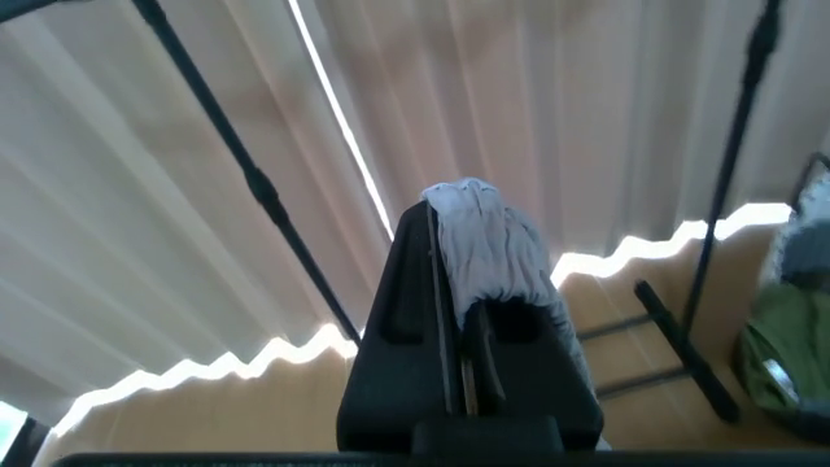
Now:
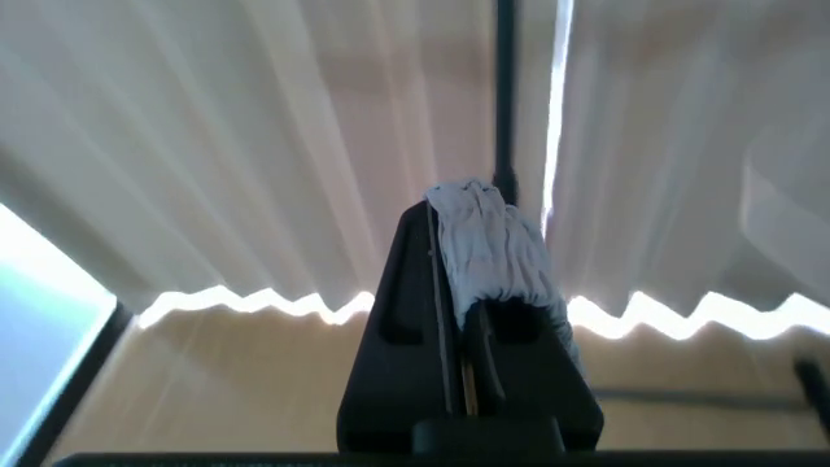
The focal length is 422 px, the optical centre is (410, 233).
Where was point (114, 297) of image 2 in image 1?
[25, 414]
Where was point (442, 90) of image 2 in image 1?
[255, 135]
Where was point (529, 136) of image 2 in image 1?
[339, 155]
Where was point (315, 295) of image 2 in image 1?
[228, 354]
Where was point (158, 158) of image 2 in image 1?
[33, 257]
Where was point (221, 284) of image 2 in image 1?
[138, 369]
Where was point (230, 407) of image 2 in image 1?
out of view
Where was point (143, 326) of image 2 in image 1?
[60, 434]
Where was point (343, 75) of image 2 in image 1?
[170, 143]
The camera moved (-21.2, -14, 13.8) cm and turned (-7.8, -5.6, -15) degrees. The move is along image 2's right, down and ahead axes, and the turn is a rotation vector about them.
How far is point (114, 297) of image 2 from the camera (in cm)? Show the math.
Match in image 1: (25, 414)
Lens distortion: small
Corrected for the turn = (25, 414) rotated by (7.8, 5.6, 15) degrees = (82, 251)
Shift in y = 251 − 297 = -46 px
Pixels from centre = 251 − 233 = 18 px
Depth = (focal length × move down − pixels from centre × move ahead) / shift = (422 × (-14) − 18 × 13.8) / (-46) = (-5908 − 248.4) / (-46) = -6156.4 / (-46) = 133.8 cm
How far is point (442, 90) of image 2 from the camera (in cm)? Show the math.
Match in image 1: (255, 135)
Lens distortion: small
Corrected for the turn = (255, 135) rotated by (7.8, 5.6, 15) degrees = (332, 43)
Shift in x = 332 − 442 = -110 px
Pixels from centre = 332 − 410 = -78 px
Depth = (focal length × move right − pixels from centre × move ahead) / shift = (422 × (-21.2) − (-78) × 13.8) / (-110) = (-8946.4 − (-1076.4)) / (-110) = -7870 / (-110) = 71.5 cm
